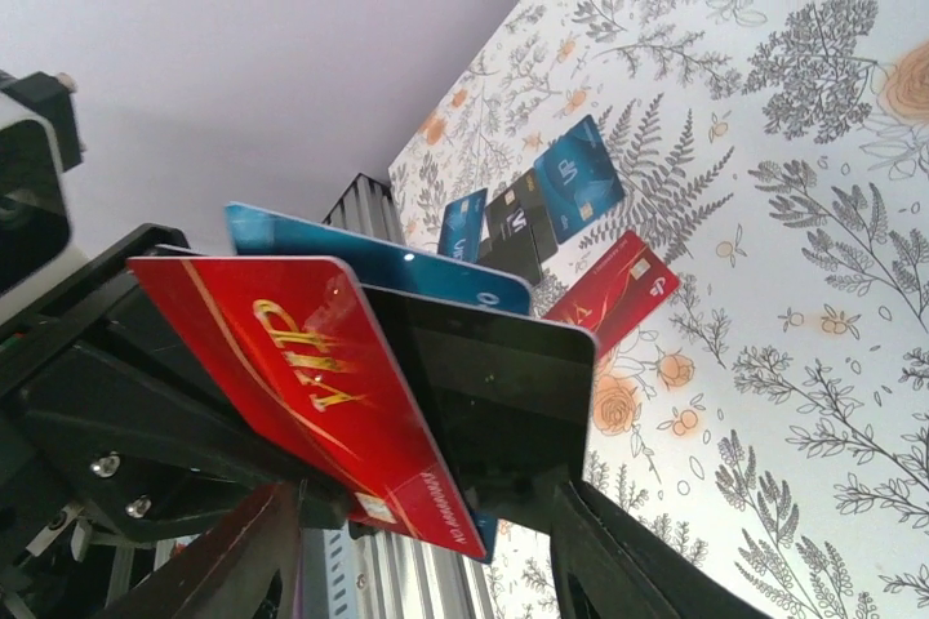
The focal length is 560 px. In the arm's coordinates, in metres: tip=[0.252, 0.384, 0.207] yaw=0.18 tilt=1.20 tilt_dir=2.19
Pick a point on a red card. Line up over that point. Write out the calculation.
Red card: pixel (271, 319)
Spot straight below the gripper: (526, 529)
Offset right in the image: about -0.007 m
Offset up in the image: about 0.030 m
Image right, in the arm's axes = (cos(yaw), sin(yaw)) = (cos(0.18), sin(0.18)) = (0.984, 0.179)
Image up, in the arm's axes = (-sin(yaw), cos(yaw)) = (-0.179, 0.984)
Move = offset right * image right + offset up * image up = -0.007 * (0.984, 0.179) + 0.030 * (-0.179, 0.984) = (-0.012, 0.028) m
New position = tip + move = (0.252, 0.384) + (-0.012, 0.028) = (0.240, 0.412) m
Length of the move = sqrt((-0.012)^2 + 0.028^2) = 0.030 m
Already lined up (within 0.02 m)? 0.030 >= 0.02, so no
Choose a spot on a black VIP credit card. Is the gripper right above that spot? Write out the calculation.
Black VIP credit card: pixel (515, 209)
Spot straight below the gripper: (526, 529)
Offset right in the image: about -0.120 m
Offset up in the image: about 0.268 m
Image right, in the arm's axes = (cos(yaw), sin(yaw)) = (cos(0.18), sin(0.18)) = (0.984, 0.179)
Image up, in the arm's axes = (-sin(yaw), cos(yaw)) = (-0.179, 0.984)
Move = offset right * image right + offset up * image up = -0.120 * (0.984, 0.179) + 0.268 * (-0.179, 0.984) = (-0.166, 0.242) m
New position = tip + move = (0.252, 0.384) + (-0.166, 0.242) = (0.086, 0.626) m
Length of the move = sqrt((-0.166)^2 + 0.242^2) = 0.293 m
Lined up (within 0.02 m)? 0.293 >= 0.02, so no
